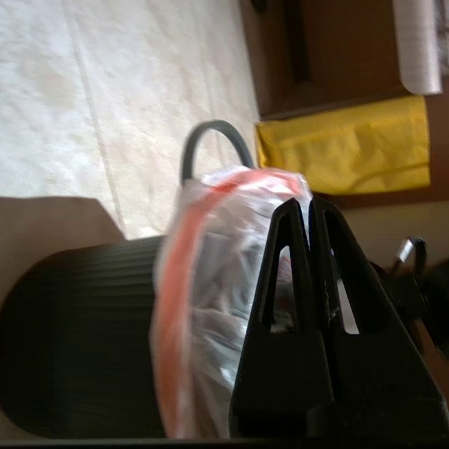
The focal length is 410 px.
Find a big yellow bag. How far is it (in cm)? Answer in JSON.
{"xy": [355, 147], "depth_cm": 84.2}
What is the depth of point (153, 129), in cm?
57.7
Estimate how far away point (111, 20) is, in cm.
51.0
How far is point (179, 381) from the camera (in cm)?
22.6
